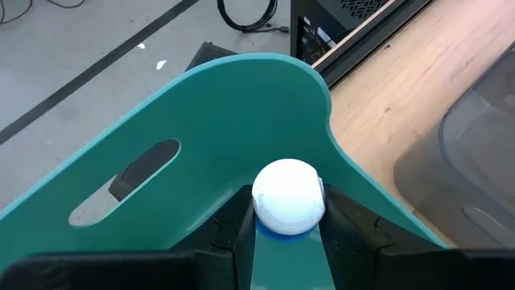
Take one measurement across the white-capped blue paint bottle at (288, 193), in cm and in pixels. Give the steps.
Actual size ≈ 2.8 cm
Endpoints: (285, 158), (292, 239)
Size in the image = sqrt((292 - 285)^2 + (239 - 158)^2) = 81 px
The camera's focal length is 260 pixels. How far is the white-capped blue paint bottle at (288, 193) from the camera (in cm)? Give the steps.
Distance = focal length * actual size / size in the image = 260 * 2.8 / 81 = 9.0 cm
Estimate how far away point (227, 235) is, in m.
0.06
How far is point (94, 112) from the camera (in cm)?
131.4
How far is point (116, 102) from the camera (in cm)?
132.4
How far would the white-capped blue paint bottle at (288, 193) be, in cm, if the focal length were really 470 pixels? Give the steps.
Distance = focal length * actual size / size in the image = 470 * 2.8 / 81 = 16.2 cm
